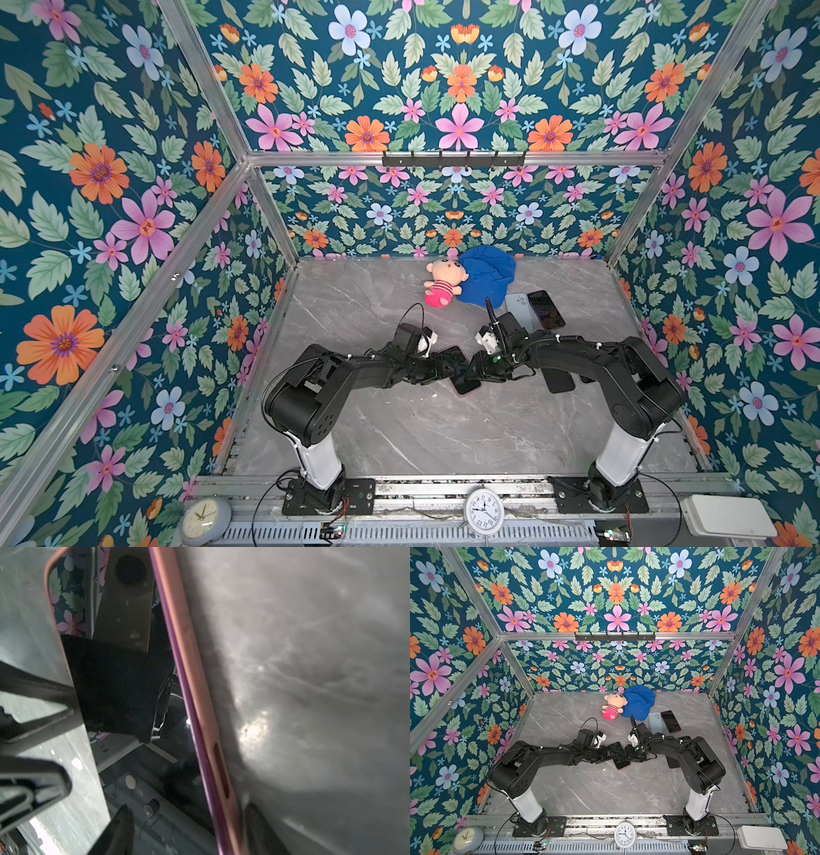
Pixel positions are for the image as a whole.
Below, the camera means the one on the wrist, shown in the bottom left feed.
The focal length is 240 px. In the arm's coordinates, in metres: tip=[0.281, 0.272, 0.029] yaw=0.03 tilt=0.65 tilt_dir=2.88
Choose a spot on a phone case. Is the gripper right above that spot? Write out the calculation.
Phone case: at (176, 586)
Where the gripper would land: (189, 809)
Gap right in the image ≈ -0.008 m
Gap up in the image ≈ 0.081 m
Image right, in the arm's axes = (cos(yaw), sin(yaw)) = (cos(0.03), sin(0.03)) = (1.000, 0.030)
Image up, in the arm's axes = (-sin(yaw), cos(yaw)) = (-0.030, 1.000)
Move = gap right · image right + gap up · image up = -0.008 · (1.000, 0.030) + 0.081 · (-0.030, 1.000) = (-0.010, 0.081) m
Goal = tip + move = (0.281, 0.272) + (-0.010, 0.081) = (0.271, 0.353) m
Distance to move = √((-0.010)² + 0.081²) = 0.082 m
Lined up (within 0.02 m)? 0.082 ≥ 0.02, so no
